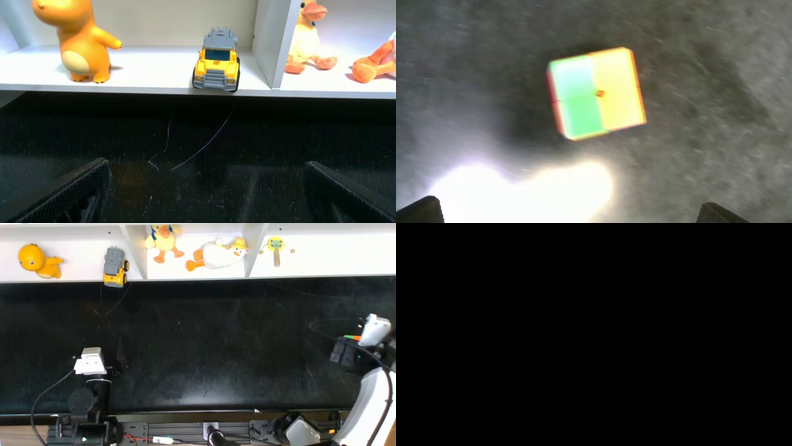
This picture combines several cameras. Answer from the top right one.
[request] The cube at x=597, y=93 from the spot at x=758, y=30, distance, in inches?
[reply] 7.1 inches
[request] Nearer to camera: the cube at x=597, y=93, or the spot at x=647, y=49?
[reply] the cube at x=597, y=93
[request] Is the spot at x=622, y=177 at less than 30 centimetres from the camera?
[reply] yes
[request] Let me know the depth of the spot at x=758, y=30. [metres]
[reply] 0.259 metres
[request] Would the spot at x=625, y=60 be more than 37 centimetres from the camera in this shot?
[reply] no
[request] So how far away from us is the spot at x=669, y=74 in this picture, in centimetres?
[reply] 23.9 centimetres
